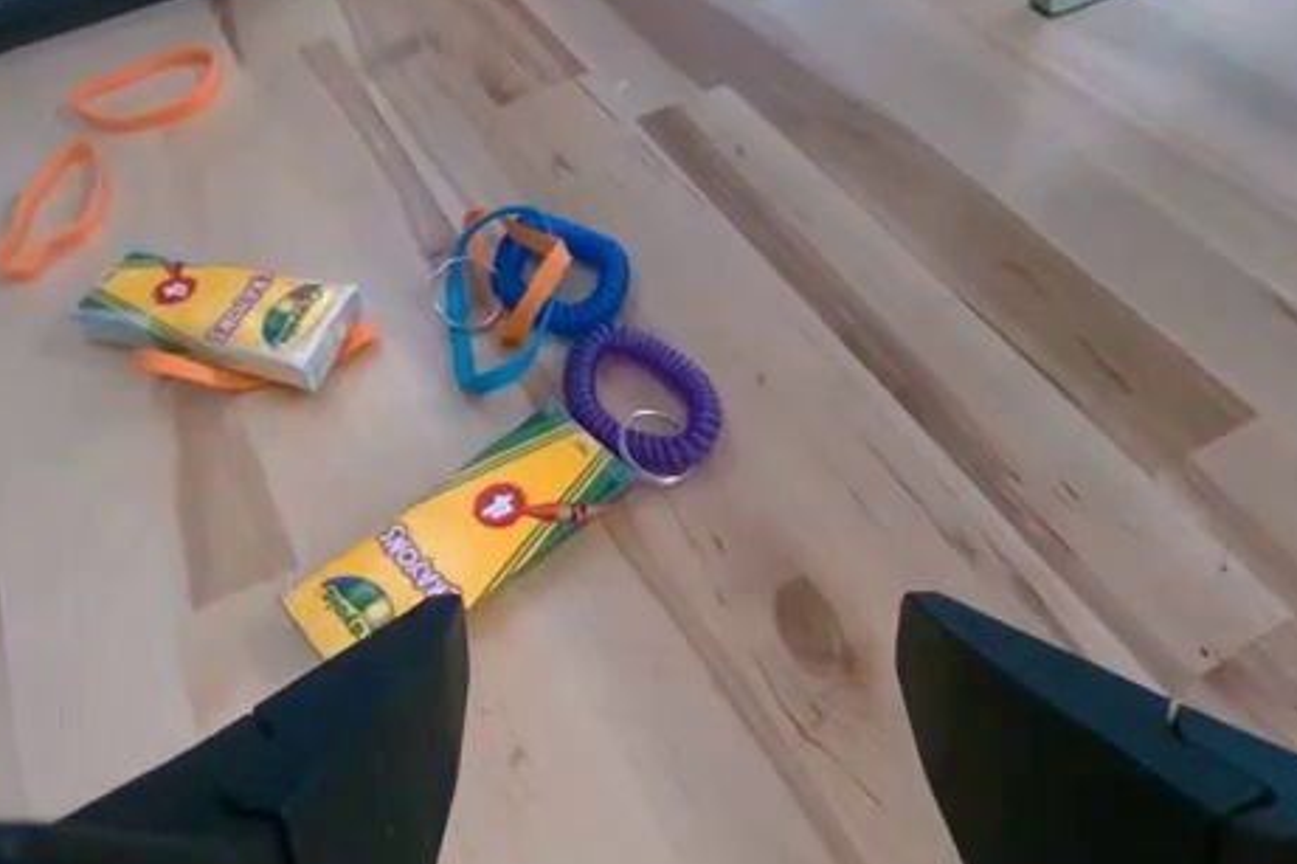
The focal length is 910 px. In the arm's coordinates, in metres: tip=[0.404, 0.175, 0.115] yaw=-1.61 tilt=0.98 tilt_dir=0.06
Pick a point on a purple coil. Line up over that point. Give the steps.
Purple coil: at (668, 454)
Spot straight below the gripper: (743, 853)
Offset right in the picture ≈ -0.013 m
Offset up in the picture ≈ 0.112 m
Picture right, in the arm's axes = (cos(yaw), sin(yaw)) = (cos(-1.61), sin(-1.61)) = (-0.039, -0.999)
Picture up, in the arm's axes = (-sin(yaw), cos(yaw)) = (0.999, -0.039)
Move = offset right × picture right + offset up × picture up = -0.013 × (-0.039, -0.999) + 0.112 × (0.999, -0.039) = (0.112, 0.009) m
Target = tip + move = (0.404, 0.175) + (0.112, 0.009) = (0.516, 0.184) m
Length of the move = √(0.112² + 0.009²) = 0.112 m
Lined up before moving (within 0.02 m)? 0.112 ≥ 0.02, so no
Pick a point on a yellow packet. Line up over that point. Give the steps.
Yellow packet: at (513, 507)
Spot straight below the gripper: (743, 853)
Offset right in the picture ≈ -0.057 m
Offset up in the picture ≈ 0.090 m
Picture right, in the arm's axes = (cos(yaw), sin(yaw)) = (cos(-1.61), sin(-1.61)) = (-0.039, -0.999)
Picture up, in the arm's axes = (-sin(yaw), cos(yaw)) = (0.999, -0.039)
Move = offset right × picture right + offset up × picture up = -0.057 × (-0.039, -0.999) + 0.090 × (0.999, -0.039) = (0.092, 0.053) m
Target = tip + move = (0.404, 0.175) + (0.092, 0.053) = (0.496, 0.228) m
Length of the move = √(0.092² + 0.053²) = 0.106 m
Lined up before moving (within 0.02 m)? 0.106 ≥ 0.02, so no
